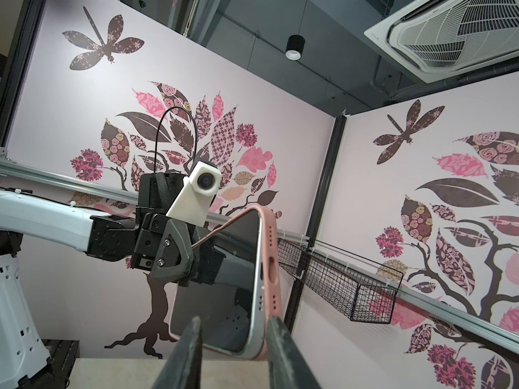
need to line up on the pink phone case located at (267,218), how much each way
right by 19 millimeters; up by 23 millimeters

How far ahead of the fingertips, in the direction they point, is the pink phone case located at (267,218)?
approximately 44 millimeters

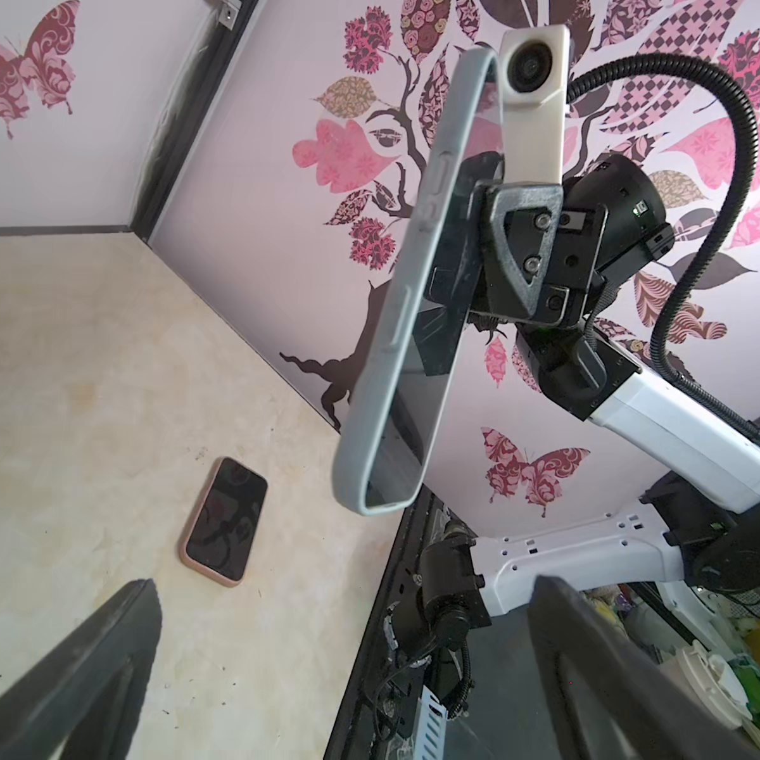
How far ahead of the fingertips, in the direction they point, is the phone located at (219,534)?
approximately 286 millimeters

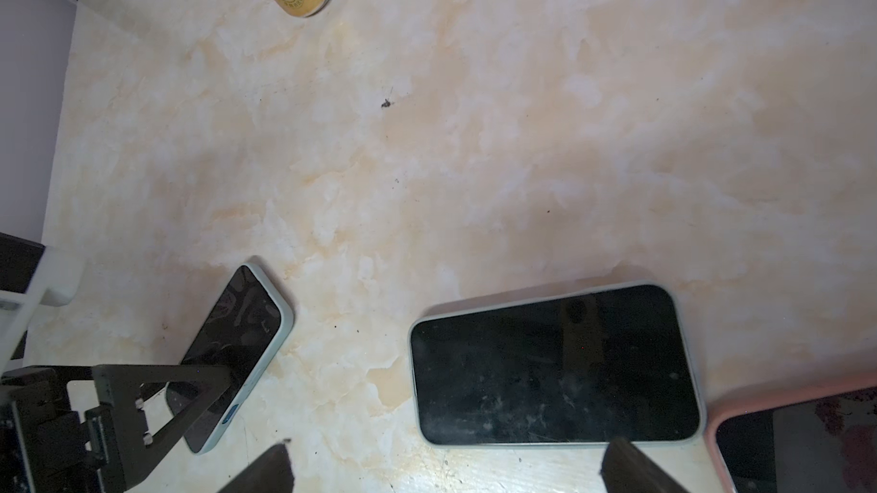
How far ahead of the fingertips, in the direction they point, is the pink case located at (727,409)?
approximately 43 millimeters

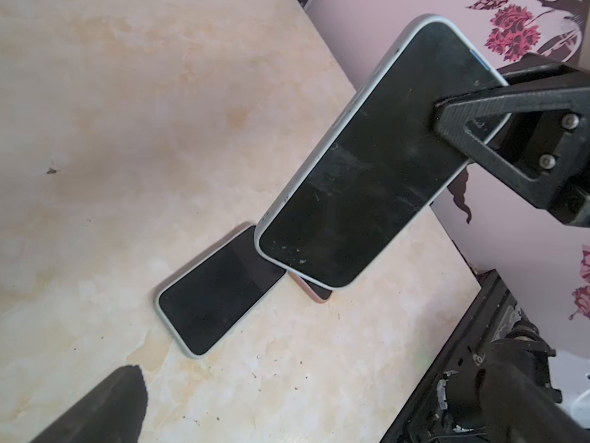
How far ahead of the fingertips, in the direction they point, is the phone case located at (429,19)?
approximately 109 millimeters

